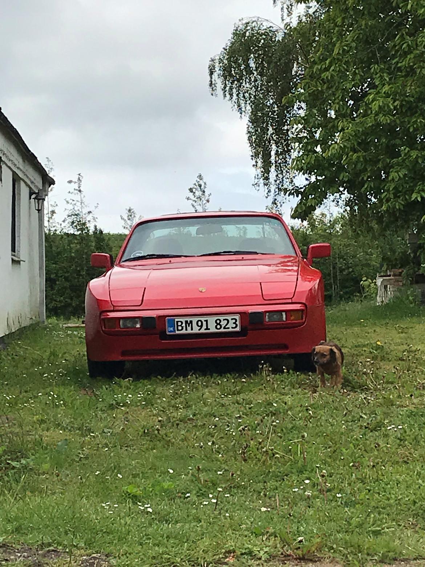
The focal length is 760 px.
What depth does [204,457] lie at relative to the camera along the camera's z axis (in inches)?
147

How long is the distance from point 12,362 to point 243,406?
136 inches

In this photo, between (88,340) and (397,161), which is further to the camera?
(397,161)

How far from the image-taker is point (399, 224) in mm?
15734

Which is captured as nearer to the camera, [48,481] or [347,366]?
[48,481]

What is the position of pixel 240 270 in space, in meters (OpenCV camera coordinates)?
(0.23, -0.10, 6.32)

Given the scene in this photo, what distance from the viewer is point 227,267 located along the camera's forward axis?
6.45 m

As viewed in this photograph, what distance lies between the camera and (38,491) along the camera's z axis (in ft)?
10.6

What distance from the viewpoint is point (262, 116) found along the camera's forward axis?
24.4 metres

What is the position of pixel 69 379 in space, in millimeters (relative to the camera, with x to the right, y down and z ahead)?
(-1174, 786, 6254)

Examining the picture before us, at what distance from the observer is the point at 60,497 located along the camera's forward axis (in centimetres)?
313

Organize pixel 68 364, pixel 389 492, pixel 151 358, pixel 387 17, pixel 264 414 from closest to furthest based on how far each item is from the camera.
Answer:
pixel 389 492
pixel 264 414
pixel 151 358
pixel 68 364
pixel 387 17

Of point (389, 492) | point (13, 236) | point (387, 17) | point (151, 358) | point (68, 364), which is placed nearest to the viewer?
point (389, 492)

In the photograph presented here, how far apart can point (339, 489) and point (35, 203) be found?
11946 millimetres

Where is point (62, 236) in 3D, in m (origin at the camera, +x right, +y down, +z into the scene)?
(-4.10, -1.29, 20.83)

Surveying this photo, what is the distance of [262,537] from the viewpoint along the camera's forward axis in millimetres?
2648

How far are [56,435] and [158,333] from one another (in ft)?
5.72

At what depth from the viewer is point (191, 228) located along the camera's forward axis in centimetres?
738

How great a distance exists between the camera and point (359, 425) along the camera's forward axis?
166 inches

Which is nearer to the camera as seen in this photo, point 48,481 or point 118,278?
point 48,481

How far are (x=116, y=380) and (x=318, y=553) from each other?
3.58m

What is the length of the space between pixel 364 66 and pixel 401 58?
1.16 metres

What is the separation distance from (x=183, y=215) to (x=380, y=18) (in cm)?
1033
